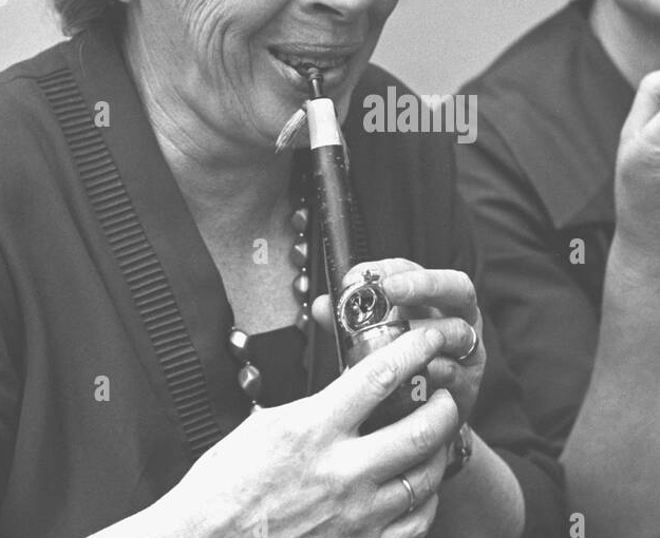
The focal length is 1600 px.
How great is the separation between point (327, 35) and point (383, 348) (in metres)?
0.23

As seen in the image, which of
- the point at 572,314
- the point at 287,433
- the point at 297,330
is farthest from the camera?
the point at 572,314

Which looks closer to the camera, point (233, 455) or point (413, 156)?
point (233, 455)

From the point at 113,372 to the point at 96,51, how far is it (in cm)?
22

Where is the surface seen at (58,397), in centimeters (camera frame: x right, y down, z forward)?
(-17, 8, 101)

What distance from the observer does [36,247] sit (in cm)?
100

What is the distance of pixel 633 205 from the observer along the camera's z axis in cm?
118

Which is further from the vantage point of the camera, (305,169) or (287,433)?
(305,169)

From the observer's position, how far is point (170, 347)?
40.6 inches

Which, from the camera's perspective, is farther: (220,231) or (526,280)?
(526,280)

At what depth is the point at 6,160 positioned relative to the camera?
100cm

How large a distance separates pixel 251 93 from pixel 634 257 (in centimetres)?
34

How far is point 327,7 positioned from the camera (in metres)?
1.04

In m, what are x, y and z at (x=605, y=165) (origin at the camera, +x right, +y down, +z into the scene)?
(0.24, -0.09, 1.38)

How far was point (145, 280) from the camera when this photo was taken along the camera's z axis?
1034 millimetres

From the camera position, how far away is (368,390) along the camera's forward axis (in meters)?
0.91

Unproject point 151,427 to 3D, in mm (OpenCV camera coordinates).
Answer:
(-112, 100, 1027)

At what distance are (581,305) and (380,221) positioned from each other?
244 mm

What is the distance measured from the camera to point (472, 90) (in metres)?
1.41

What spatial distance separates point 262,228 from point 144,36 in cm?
15

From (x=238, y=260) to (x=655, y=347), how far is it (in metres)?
0.33

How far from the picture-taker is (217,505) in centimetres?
91

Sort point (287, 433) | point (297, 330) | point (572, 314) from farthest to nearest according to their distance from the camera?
point (572, 314) → point (297, 330) → point (287, 433)
